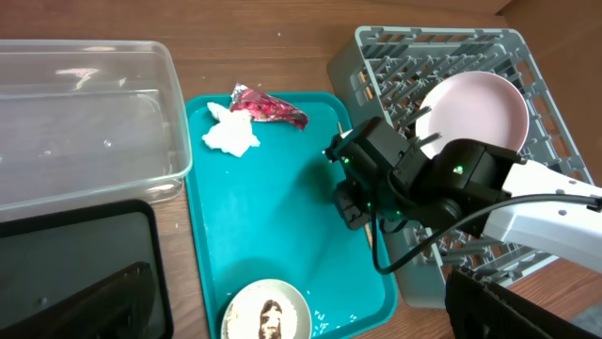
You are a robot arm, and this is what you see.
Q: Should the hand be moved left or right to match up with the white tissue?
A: left
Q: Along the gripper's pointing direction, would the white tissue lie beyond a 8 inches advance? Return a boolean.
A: true
